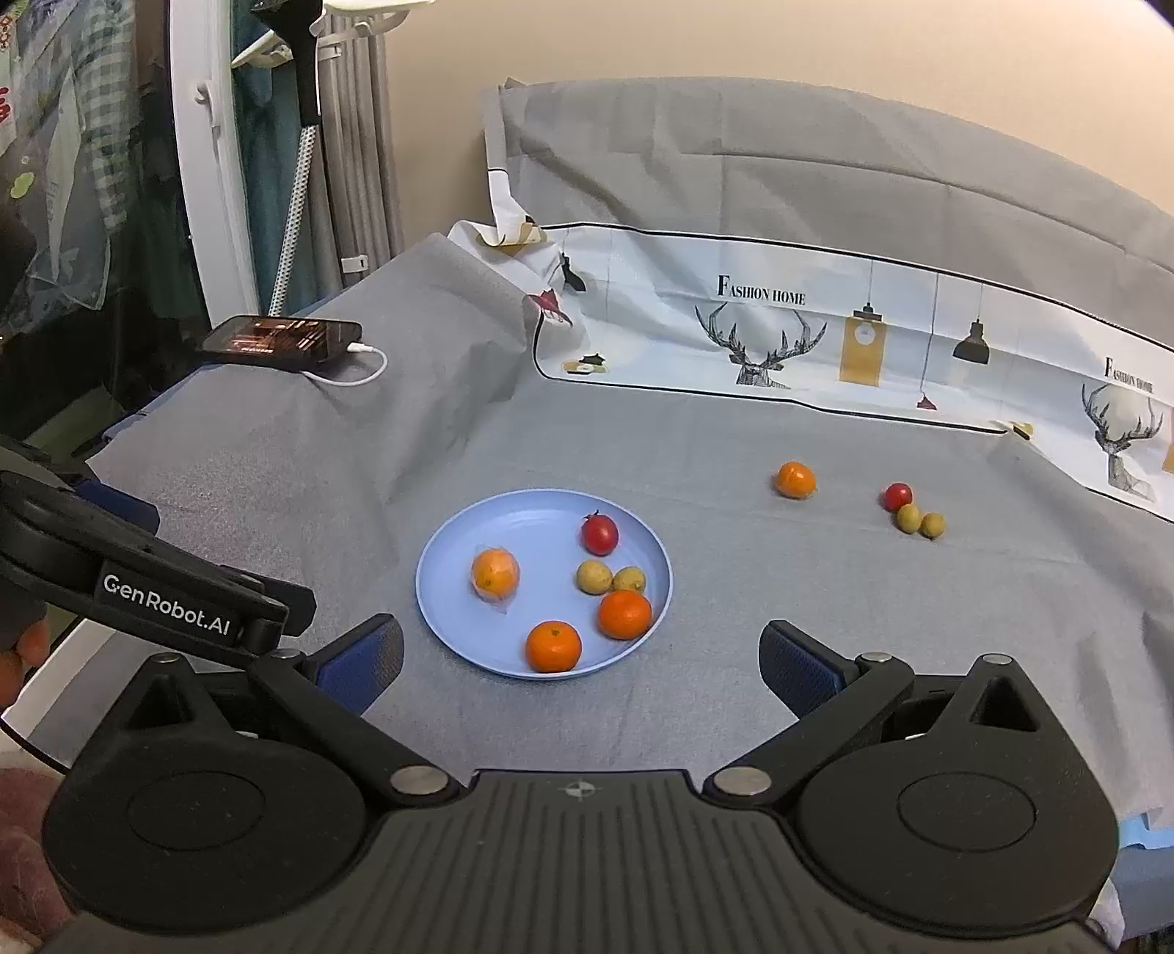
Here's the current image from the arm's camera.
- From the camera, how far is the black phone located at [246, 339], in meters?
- 0.42 meters.
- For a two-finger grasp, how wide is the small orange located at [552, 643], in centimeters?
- 4 centimeters.
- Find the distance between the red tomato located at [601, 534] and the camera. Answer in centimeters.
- 45 centimeters.
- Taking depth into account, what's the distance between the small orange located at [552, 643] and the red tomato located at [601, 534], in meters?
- 0.12 meters.
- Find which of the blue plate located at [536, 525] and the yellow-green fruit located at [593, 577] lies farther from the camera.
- The blue plate.
